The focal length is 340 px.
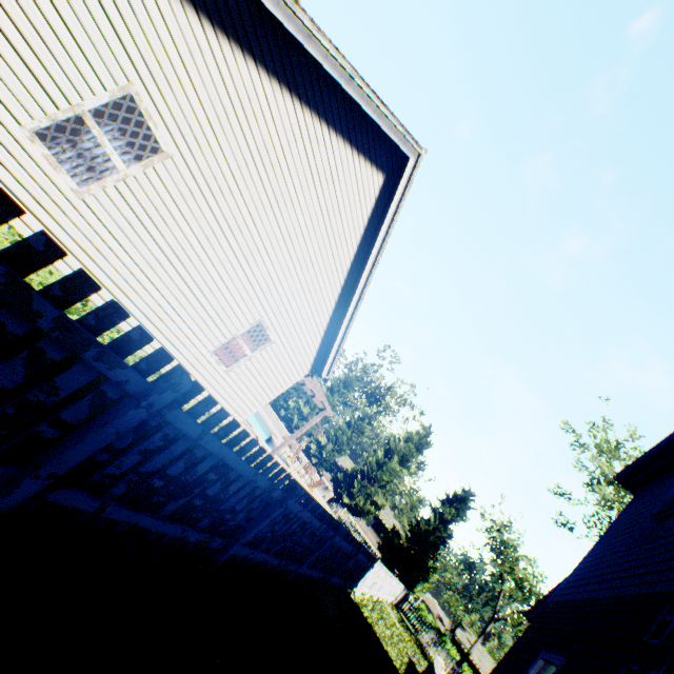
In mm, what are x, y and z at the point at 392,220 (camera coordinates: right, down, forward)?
(1442, -3035, 8789)

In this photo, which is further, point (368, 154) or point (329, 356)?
point (329, 356)

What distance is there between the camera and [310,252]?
27.4ft

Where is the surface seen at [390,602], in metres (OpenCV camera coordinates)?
(3.52, 17.61, 22.31)

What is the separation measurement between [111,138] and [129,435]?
5234mm

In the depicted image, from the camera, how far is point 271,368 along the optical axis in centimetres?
987

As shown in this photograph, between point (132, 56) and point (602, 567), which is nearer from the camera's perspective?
point (132, 56)

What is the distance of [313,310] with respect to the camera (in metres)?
9.56

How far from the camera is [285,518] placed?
4562 mm

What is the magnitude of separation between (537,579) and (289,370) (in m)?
54.6

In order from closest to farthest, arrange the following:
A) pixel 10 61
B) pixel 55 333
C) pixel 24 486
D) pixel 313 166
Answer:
pixel 55 333 < pixel 24 486 < pixel 10 61 < pixel 313 166

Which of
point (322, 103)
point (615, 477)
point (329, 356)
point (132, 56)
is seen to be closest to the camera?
point (132, 56)

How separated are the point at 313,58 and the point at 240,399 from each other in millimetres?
8106

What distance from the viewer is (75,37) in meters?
4.26

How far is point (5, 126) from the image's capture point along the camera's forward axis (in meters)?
4.33

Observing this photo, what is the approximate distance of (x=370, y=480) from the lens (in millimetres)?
35594

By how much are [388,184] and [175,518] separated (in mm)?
8347

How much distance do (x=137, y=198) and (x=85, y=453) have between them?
5026mm

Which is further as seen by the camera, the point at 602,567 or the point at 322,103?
the point at 322,103

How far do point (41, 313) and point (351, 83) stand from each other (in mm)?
6769

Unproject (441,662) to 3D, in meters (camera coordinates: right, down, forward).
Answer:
(4.07, 12.67, 13.10)

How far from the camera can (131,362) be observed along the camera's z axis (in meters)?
5.22

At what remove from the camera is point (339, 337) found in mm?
10320
